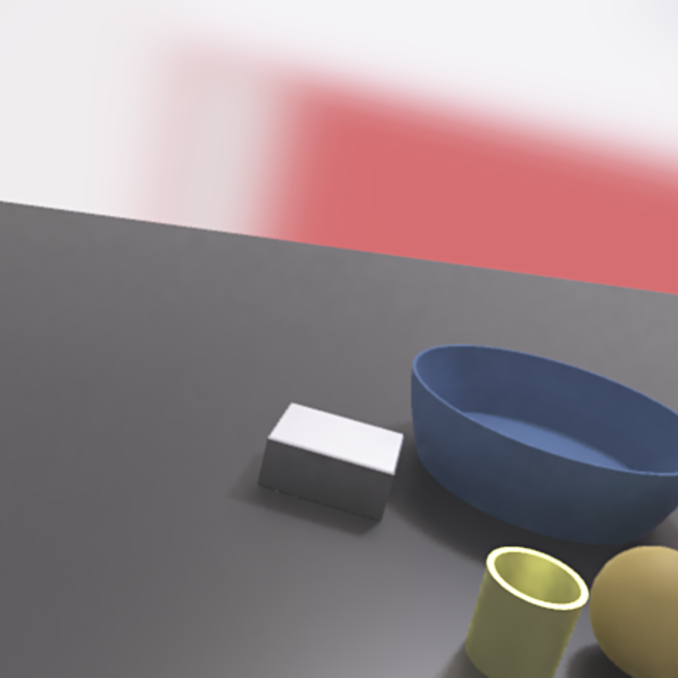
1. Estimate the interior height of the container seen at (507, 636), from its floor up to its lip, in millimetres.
28
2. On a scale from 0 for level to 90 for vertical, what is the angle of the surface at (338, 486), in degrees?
90
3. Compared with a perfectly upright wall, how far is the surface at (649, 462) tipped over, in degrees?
21
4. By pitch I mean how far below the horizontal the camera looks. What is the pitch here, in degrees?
17
